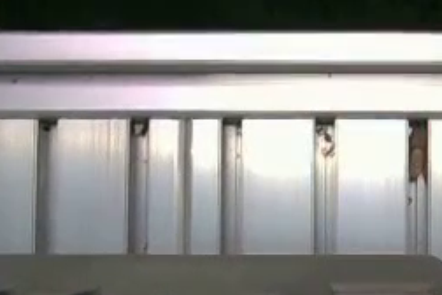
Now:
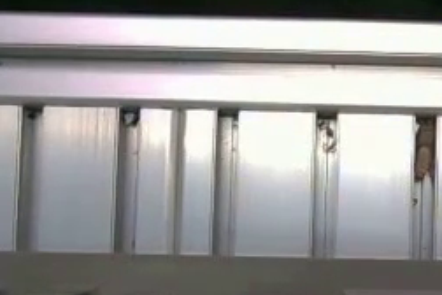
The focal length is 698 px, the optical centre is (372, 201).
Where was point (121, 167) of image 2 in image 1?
[133, 175]
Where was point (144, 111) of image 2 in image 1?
[153, 121]
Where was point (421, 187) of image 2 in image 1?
[415, 186]
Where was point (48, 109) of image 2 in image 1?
[62, 122]
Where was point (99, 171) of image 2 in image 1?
[111, 178]
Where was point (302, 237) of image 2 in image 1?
[305, 237]
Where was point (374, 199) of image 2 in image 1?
[371, 199]
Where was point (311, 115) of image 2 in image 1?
[310, 121]
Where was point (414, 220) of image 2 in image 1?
[410, 218]
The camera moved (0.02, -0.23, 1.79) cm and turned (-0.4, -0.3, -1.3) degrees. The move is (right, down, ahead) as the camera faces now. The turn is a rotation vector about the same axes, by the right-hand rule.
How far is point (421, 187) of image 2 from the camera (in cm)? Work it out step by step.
Match in image 1: (415, 186)
Lens distortion: small
Corrected for the turn = (415, 186) rotated by (0.4, 0.3, 1.3) degrees = (419, 182)
Shift in y = 182 - 187 = -5 px, too small to triangulate
Depth ≈ 28.4 cm
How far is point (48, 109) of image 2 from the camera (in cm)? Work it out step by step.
Match in image 1: (62, 122)
Lens distortion: small
Corrected for the turn = (62, 122) rotated by (0.4, 0.3, 1.3) degrees = (68, 110)
Shift in x = 68 - 48 = 20 px
Pixels from centre = 68 - 372 = -304 px
Depth = (focal length · move right - pixels from centre · move ahead) / shift = (698 · 0.02 - (-304) · 1.79) / 20 = (13.96 - (-544.16)) / 20 = 558.12 / 20 = 27.9 cm
